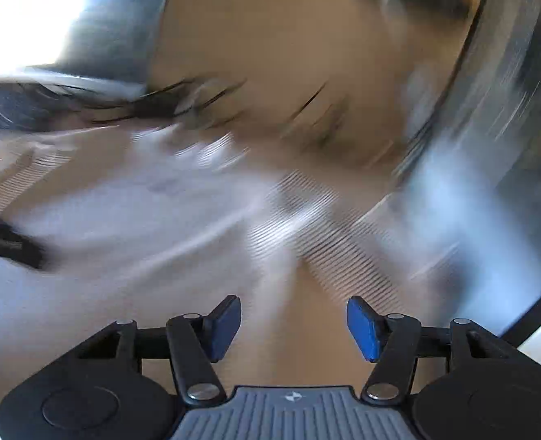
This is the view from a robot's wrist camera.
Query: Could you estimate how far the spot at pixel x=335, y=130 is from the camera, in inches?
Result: About 19.2 in from the camera.
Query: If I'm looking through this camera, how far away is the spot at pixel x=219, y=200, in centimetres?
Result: Around 29.9 cm.
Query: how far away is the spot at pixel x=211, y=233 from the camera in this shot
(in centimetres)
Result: 25.9 cm.
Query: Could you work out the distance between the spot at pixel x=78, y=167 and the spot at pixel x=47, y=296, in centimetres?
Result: It's about 15.6 cm.
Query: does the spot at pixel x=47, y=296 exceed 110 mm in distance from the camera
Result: yes
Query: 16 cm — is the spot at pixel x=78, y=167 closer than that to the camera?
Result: no
